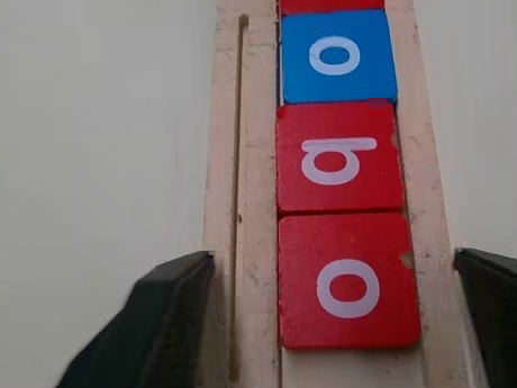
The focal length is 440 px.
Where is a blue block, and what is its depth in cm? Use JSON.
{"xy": [325, 66], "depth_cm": 11.3}
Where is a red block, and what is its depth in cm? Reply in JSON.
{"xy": [347, 286], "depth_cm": 9.3}
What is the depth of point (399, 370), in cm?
9.2
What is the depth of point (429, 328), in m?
0.095
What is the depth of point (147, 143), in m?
0.129
